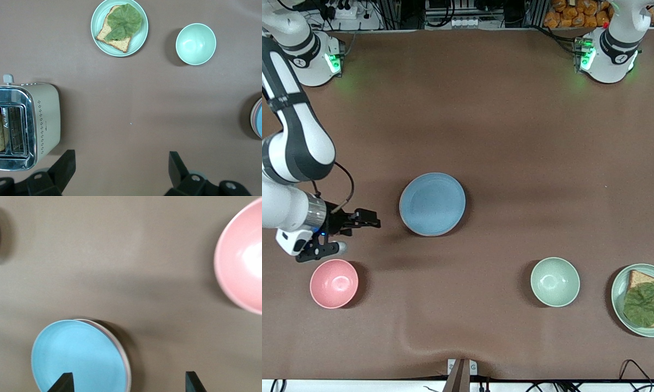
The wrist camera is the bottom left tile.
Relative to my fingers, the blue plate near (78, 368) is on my left.
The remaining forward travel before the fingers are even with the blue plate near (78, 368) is 204 millimeters.
